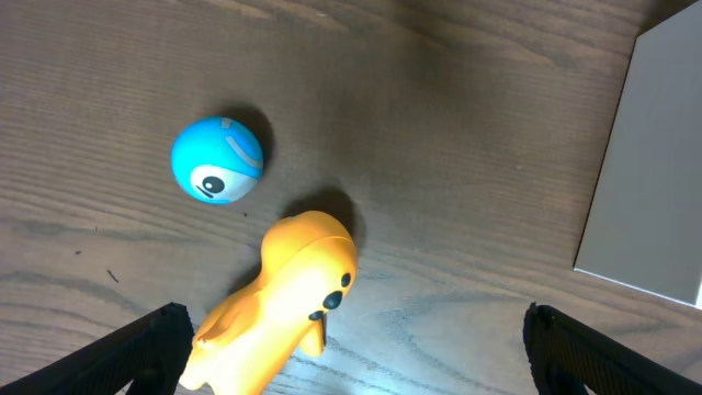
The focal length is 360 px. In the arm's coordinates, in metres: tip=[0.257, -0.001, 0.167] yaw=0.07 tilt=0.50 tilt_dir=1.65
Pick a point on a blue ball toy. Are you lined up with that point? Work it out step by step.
Blue ball toy: pixel (215, 154)
Spot straight below the gripper: (353, 260)
Offset right in the picture ≈ -0.086 m
Offset up in the picture ≈ 0.064 m
Picture right, in the arm's axes = (cos(yaw), sin(yaw)) = (cos(0.07), sin(0.07)) = (0.998, 0.070)
Picture up, in the arm's axes = (-sin(yaw), cos(yaw)) = (-0.070, 0.998)
Move = offset right · picture right + offset up · picture up = -0.086 · (0.998, 0.070) + 0.064 · (-0.070, 0.998) = (-0.090, 0.058) m
Goal = tip + move = (0.257, -0.001) + (-0.090, 0.058) = (0.167, 0.057) m
Length of the move = √((-0.090)² + 0.058²) = 0.107 m
Lined up (within 0.02 m)? 0.107 ≥ 0.02, so no
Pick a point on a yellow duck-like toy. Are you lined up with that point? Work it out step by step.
Yellow duck-like toy: pixel (264, 322)
Spot straight below the gripper: (353, 260)
Offset right in the picture ≈ -0.053 m
Offset up in the picture ≈ -0.036 m
Picture right, in the arm's axes = (cos(yaw), sin(yaw)) = (cos(0.07), sin(0.07)) = (0.998, 0.070)
Picture up, in the arm's axes = (-sin(yaw), cos(yaw)) = (-0.070, 0.998)
Move = offset right · picture right + offset up · picture up = -0.053 · (0.998, 0.070) + (-0.036) · (-0.070, 0.998) = (-0.050, -0.040) m
Goal = tip + move = (0.257, -0.001) + (-0.050, -0.040) = (0.207, -0.041) m
Length of the move = √((-0.050)² + (-0.040)²) = 0.064 m
Lined up (within 0.02 m)? 0.064 ≥ 0.02, so no
